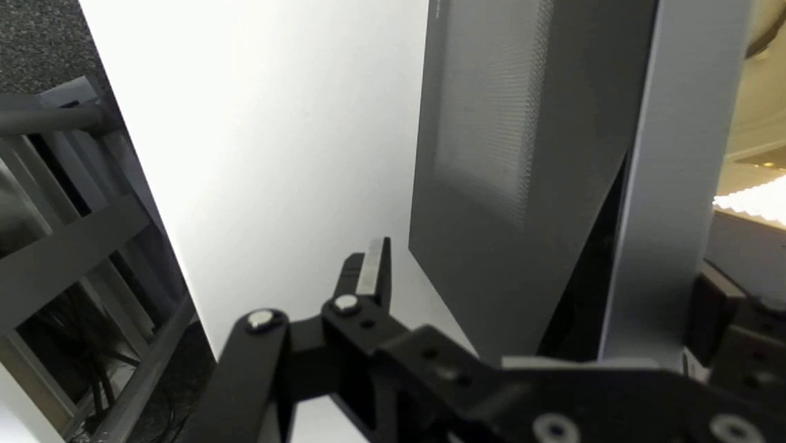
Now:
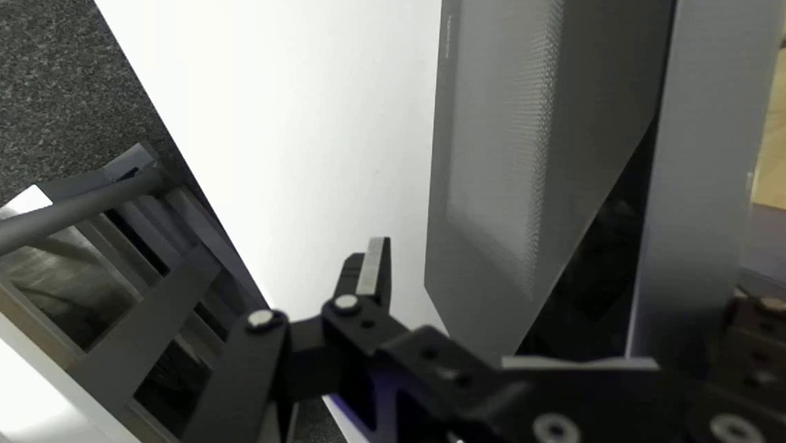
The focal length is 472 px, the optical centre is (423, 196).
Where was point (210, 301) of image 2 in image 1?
[130, 253]
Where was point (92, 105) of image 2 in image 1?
[41, 28]
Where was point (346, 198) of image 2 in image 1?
[270, 133]
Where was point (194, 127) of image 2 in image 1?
[119, 25]
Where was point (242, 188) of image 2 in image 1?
[160, 100]
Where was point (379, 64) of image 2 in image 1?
[327, 3]
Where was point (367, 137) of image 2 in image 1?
[303, 75]
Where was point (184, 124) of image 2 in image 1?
[108, 19]
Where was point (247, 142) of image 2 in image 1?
[174, 53]
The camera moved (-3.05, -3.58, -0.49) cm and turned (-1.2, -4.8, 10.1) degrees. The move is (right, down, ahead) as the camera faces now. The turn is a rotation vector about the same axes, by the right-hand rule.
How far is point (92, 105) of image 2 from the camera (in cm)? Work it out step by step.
In image 1: (41, 28)
Lens distortion: small
Corrected for the turn = (41, 28) rotated by (1.2, 4.8, -10.1) degrees = (78, 90)
Parallax in y = 90 - 105 = -15 px
Pixels from centre = 90 - 196 = -106 px
Depth = (focal length * move down - pixels from centre * move ahead) / parallax = (472 * (-3.58) - (-106) * (-0.49)) / (-15) = (-1689.76 - 51.94) / (-15) = -1741.7 / (-15) = 116.1 cm
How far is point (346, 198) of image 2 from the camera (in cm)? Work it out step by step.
In image 1: (270, 133)
Lens distortion: small
Corrected for the turn = (270, 133) rotated by (1.2, 4.8, -10.1) degrees = (303, 148)
Parallax in y = 148 - 198 = -50 px
Pixels from centre = 148 - 196 = -48 px
Depth = (focal length * move down - pixels from centre * move ahead) / parallax = (472 * (-3.58) - (-48) * (-0.49)) / (-50) = (-1689.76 - 23.52) / (-50) = -1713.28 / (-50) = 34.3 cm
